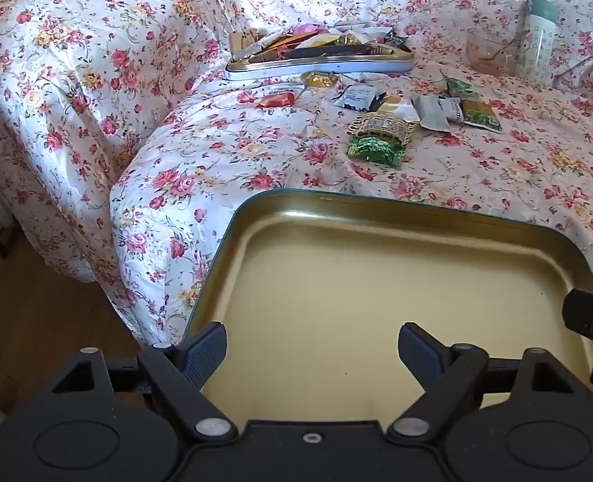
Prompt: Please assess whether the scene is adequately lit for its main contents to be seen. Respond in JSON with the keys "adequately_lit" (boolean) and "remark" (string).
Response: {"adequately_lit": true, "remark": "The scene is bright enough for its main contents to be seen clearly."}

Prompt: how much behind the flowery sofa cover at (175, 145) is the surface at (487, 31)
Roughly is fine.
Response: By about 5 in.

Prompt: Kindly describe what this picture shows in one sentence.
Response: A black two-fingered gripper is positioned over an empty gold-coloured tray on a floral-patterned fabric, with small wrapped packets and another filled tray lying beyond it.

Prompt: Distance from the surface at (111, 300) to the empty gold tin at (401, 280)? Roughly is fine.
Response: 18 in or so.

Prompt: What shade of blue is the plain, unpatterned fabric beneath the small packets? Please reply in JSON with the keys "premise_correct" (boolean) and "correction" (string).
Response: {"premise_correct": false, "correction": "The fabric is not plain blue; it is pale with a floral pattern that includes pink and red flowers."}

Prompt: Checking: how far is the empty gold tin at (401, 280) from my camera right now? Roughly is fine.
Response: 10 in.

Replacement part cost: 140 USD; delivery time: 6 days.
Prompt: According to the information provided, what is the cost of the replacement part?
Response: 140 USD

